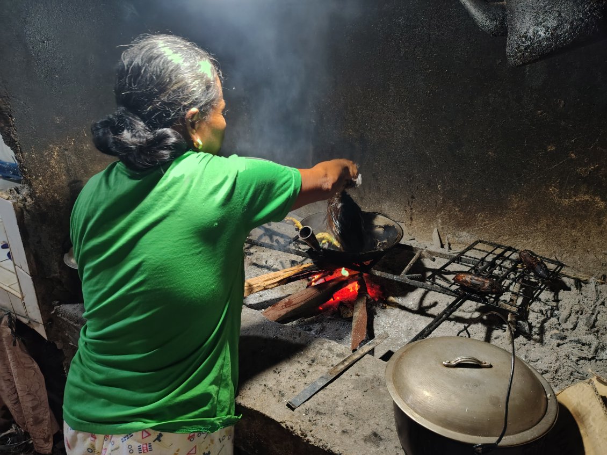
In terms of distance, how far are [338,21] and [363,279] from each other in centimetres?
295

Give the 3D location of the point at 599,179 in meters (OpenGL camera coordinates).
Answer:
(2.58, 0.42, -3.37)

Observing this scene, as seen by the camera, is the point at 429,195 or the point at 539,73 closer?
the point at 539,73

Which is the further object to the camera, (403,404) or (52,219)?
(52,219)

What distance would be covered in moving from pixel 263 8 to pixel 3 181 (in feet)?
11.5

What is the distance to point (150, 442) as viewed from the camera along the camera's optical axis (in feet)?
5.52

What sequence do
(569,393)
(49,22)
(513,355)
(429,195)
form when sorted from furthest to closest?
(429,195) → (49,22) → (569,393) → (513,355)

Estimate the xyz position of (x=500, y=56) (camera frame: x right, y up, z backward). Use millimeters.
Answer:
(1777, 1543, -3484)

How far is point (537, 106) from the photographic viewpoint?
136 inches

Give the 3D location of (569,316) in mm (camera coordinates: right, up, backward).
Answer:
(2158, -724, -3145)

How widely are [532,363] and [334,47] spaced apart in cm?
382

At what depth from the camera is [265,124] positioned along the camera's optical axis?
5.56 metres

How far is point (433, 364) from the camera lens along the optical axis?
5.44 ft

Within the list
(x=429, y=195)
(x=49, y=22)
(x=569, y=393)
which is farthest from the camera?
(x=429, y=195)

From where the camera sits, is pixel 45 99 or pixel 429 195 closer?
pixel 45 99

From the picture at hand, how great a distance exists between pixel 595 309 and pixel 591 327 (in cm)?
24

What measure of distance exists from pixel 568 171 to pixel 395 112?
1.78 meters

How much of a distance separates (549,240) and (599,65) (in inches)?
62.3

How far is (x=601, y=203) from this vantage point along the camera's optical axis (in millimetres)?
3420

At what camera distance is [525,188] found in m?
3.77

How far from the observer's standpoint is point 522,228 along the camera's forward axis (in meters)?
3.90

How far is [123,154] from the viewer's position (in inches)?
61.6

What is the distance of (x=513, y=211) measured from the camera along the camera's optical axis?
3902mm
